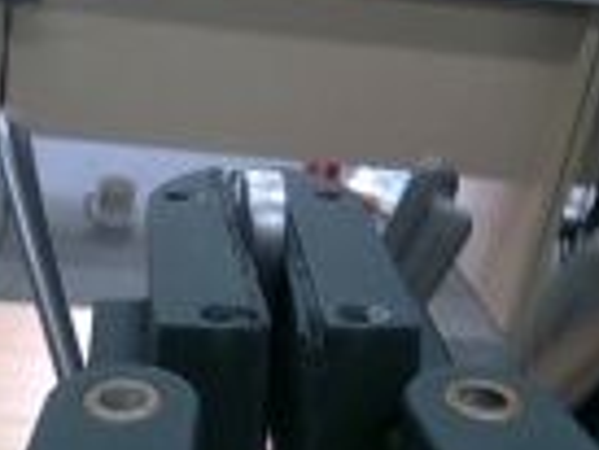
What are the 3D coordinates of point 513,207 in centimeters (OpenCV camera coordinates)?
(42.2, -3.7, 198.8)

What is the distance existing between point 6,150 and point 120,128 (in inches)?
57.01

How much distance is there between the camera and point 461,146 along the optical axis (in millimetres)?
1832

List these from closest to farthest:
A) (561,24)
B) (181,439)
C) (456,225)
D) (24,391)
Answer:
(181,439)
(456,225)
(24,391)
(561,24)

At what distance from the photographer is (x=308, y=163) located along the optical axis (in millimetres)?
1789

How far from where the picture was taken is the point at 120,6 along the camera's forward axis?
1.589m

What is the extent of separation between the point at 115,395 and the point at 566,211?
1933 mm

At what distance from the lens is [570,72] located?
1794mm

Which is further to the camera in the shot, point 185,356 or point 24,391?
point 24,391

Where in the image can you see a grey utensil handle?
[273,203]

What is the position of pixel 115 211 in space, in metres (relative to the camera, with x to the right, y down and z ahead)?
(-0.424, -0.031, 2.151)

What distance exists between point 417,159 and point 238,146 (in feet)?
1.120

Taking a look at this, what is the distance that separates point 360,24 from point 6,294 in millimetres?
828

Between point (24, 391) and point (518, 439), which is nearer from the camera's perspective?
point (518, 439)

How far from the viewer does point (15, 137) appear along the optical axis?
0.879 feet

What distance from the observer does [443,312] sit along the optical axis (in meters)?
2.049

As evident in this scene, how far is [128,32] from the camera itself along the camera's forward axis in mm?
1612

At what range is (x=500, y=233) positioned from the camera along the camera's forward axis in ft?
6.712
